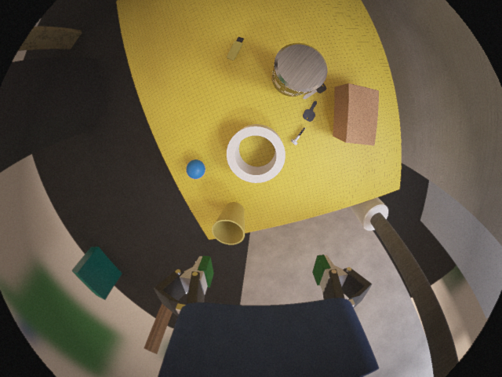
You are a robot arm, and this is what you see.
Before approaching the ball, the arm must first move 5 in to the left and 2 in up.
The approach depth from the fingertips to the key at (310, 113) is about 8 in.
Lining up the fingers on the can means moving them 2 in to the right and 8 in up.
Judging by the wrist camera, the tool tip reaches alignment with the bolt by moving up.
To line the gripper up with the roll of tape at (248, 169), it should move 1 in to the left and 2 in up.
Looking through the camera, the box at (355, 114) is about 9 in away.
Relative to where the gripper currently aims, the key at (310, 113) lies 4 in to the right and 6 in up.
